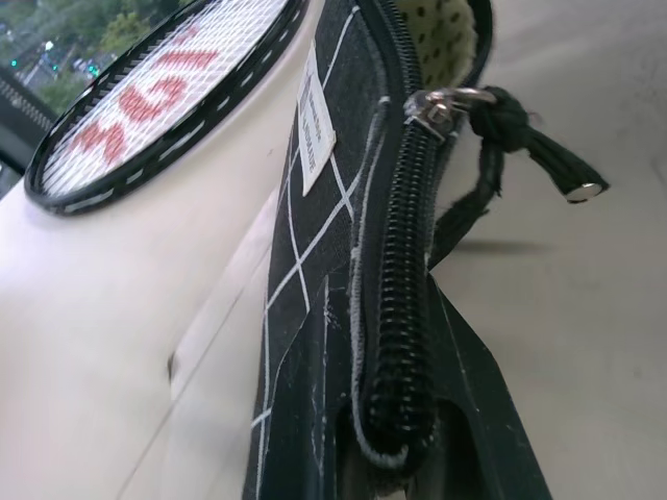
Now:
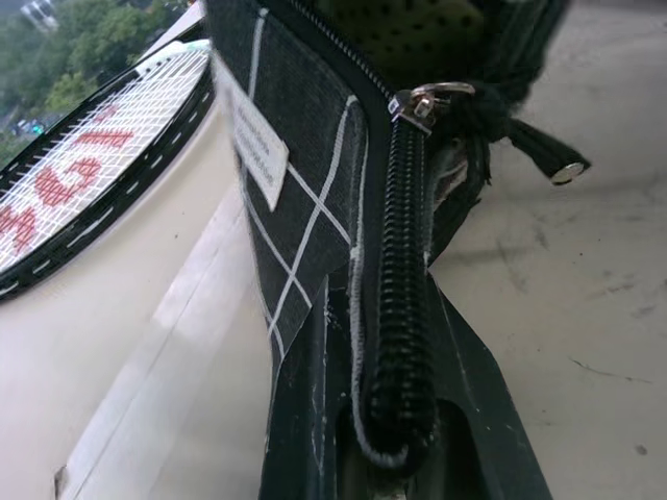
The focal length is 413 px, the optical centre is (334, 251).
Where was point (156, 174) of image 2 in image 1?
[247, 91]
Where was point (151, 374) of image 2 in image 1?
[260, 273]
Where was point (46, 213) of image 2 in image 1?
[134, 127]
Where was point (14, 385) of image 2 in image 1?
[118, 281]
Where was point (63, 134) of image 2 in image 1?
[143, 55]
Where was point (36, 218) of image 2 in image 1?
[125, 131]
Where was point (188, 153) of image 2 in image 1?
[278, 72]
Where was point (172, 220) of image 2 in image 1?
[267, 134]
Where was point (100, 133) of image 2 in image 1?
[182, 53]
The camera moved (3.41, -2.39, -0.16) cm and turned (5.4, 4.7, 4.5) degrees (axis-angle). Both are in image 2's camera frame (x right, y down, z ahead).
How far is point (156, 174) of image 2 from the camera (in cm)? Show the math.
Same point in image 1: (247, 91)
Lens distortion: small
With the camera's turn undone = (247, 91) rotated by (-5.4, -4.7, -4.5) degrees = (203, 140)
Disparity in x = 203 - 156 = 47 px
Pixels from centre = 203 - 334 = -131 px
Depth = (focal length * move right - pixels from centre * move ahead) / disparity = (413 * 3.41 - (-131) * (-0.16)) / 47 = (1408.33 - 20.96) / 47 = 1387.37 / 47 = 29.5 cm
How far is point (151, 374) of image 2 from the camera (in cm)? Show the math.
Same point in image 1: (260, 273)
Lens distortion: small
With the camera's turn undone = (260, 273) rotated by (-5.4, -4.7, -4.5) degrees = (227, 320)
Disparity in x = 227 - 151 = 76 px
Pixels from centre = 227 - 334 = -107 px
Depth = (focal length * move right - pixels from centre * move ahead) / disparity = (413 * 3.41 - (-107) * (-0.16)) / 76 = (1408.33 - 17.12) / 76 = 1391.21 / 76 = 18.3 cm
